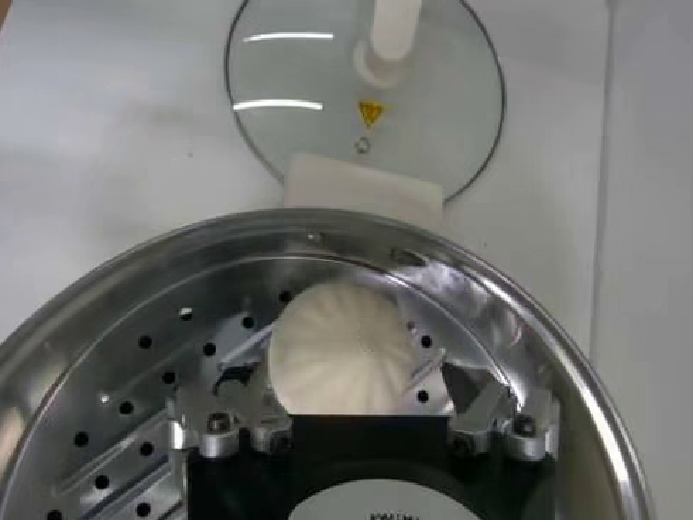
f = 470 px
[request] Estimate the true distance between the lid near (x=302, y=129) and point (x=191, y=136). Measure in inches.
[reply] 4.1 in
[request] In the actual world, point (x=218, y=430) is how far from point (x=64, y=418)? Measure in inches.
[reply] 4.8 in
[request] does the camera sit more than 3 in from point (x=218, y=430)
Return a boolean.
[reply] true
